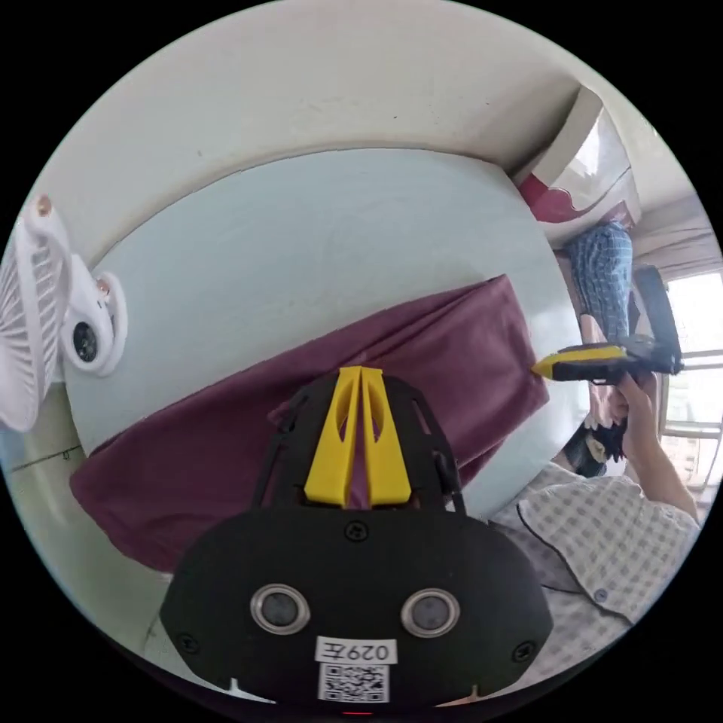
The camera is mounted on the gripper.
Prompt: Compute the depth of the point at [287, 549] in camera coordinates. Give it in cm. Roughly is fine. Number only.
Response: 4

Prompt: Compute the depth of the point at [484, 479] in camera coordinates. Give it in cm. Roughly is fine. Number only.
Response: 27

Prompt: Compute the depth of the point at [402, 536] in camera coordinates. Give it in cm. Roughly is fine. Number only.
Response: 4

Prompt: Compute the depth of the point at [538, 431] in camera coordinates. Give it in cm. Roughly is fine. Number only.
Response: 30

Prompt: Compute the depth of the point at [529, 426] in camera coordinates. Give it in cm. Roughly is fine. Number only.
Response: 29

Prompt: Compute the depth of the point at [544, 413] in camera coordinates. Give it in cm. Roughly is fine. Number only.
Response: 30

